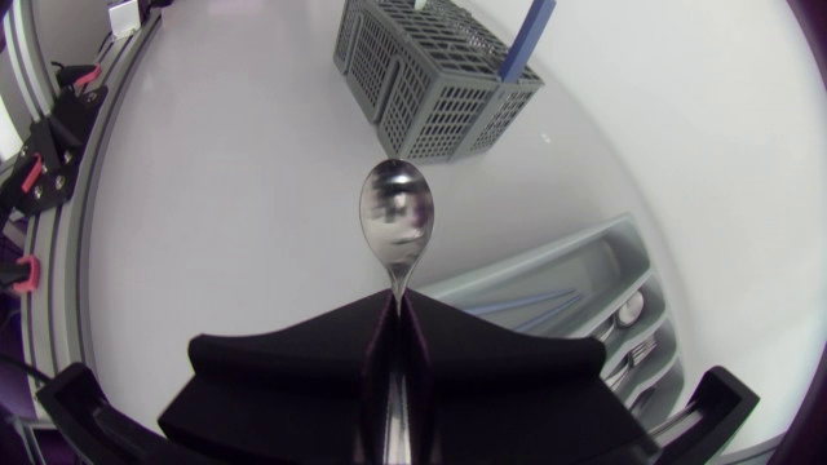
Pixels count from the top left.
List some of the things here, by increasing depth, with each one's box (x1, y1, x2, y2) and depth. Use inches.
1. blue plastic utensil handle: [499, 0, 556, 83]; 6.6 in
2. gray cutlery basket: [335, 0, 543, 161]; 8.3 in
3. gray cutlery tray: [419, 214, 684, 424]; 12.9 in

